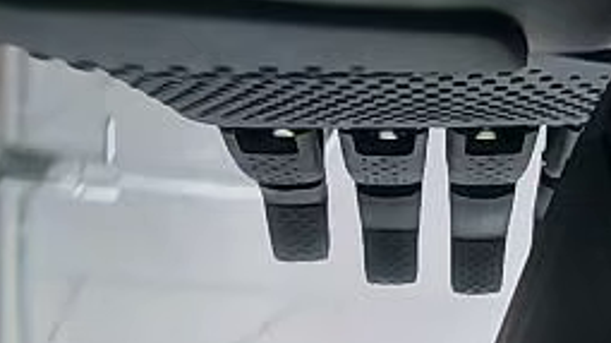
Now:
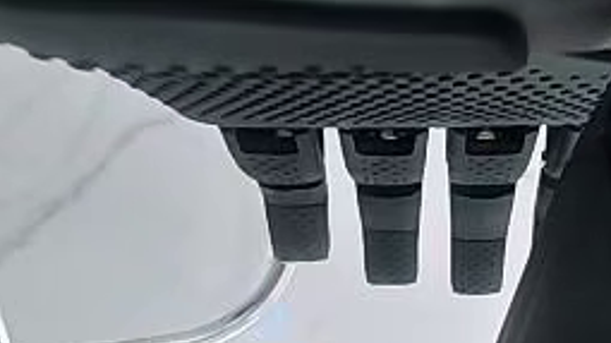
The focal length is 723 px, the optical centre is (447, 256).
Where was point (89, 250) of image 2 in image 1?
hidden
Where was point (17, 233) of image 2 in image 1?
hidden
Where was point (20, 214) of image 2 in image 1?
hidden
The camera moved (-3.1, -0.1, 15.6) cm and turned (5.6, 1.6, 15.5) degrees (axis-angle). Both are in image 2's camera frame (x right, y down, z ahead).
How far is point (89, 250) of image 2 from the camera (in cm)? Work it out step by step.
Match in image 1: hidden, so can't triangulate
Depth ≈ 61.6 cm
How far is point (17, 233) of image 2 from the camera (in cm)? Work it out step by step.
Match in image 1: hidden, so can't triangulate
Depth ≈ 59.2 cm
